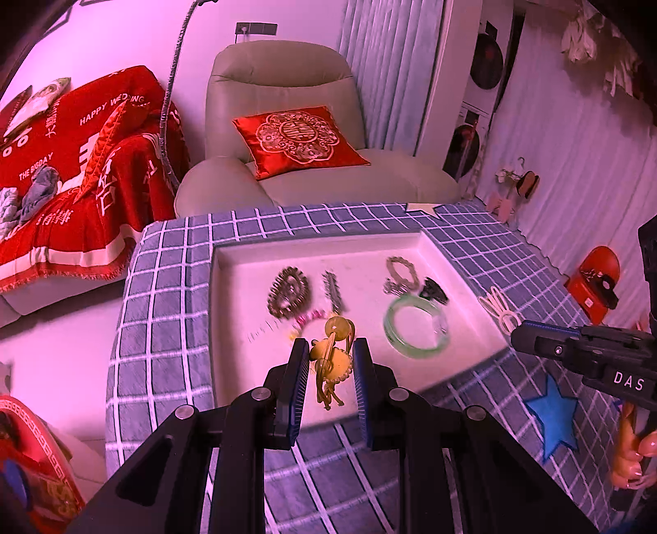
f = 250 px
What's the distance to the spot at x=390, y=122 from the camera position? 1073 millimeters
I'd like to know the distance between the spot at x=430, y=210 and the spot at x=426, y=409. 493 millimeters
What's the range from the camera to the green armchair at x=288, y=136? 785 millimeters
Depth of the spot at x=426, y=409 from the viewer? 69 millimeters
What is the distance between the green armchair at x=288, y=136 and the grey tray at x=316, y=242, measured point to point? 676 millimeters
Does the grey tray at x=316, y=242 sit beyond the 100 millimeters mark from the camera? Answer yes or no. yes
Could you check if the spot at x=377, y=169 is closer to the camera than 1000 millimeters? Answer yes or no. yes
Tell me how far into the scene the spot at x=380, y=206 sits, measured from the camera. 466 millimeters
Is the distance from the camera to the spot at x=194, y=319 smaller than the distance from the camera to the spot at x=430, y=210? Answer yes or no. yes
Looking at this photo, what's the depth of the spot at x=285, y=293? 256 millimeters
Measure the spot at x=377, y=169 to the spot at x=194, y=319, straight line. 819 millimeters
